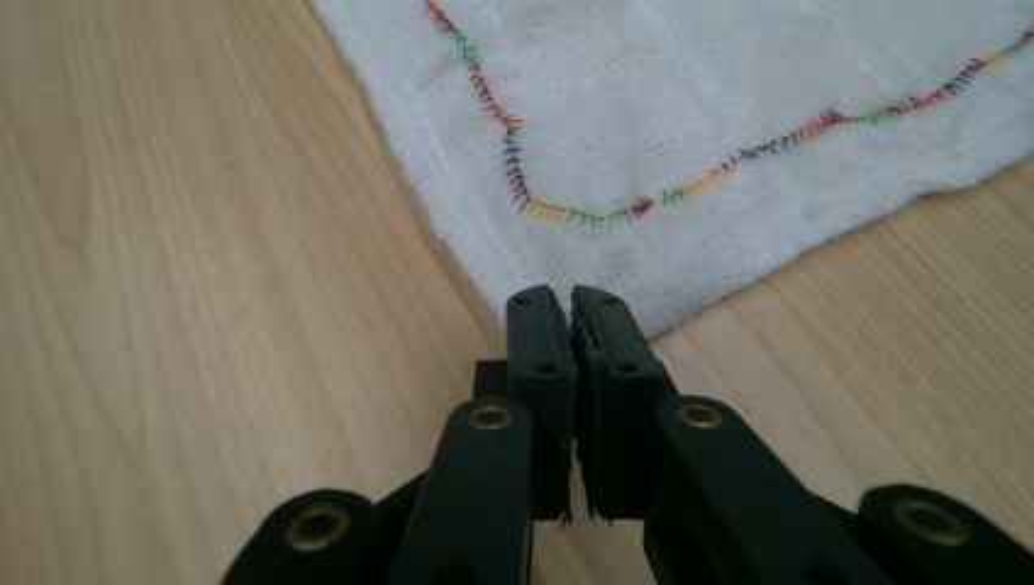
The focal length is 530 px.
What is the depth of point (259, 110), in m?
0.14
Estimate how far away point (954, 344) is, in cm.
12.6
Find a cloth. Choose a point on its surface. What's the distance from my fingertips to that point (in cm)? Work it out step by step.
Where the fingertips would meet: at (558, 323), depth ≈ 11.2 cm
Cloth: at (645, 142), depth ≈ 13.1 cm
Ahead = object depth − fingertip depth = 13.1 − 11.2 = 1.9 cm
Right of the fingertips ≈ 2.3 cm
Down from the fingertips ≈ -4.4 cm
Total distance = √(ahead² + right² + down²) = √(1.9² + 2.3² + (-4.4)²) = 5.3 cm
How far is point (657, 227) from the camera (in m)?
0.12
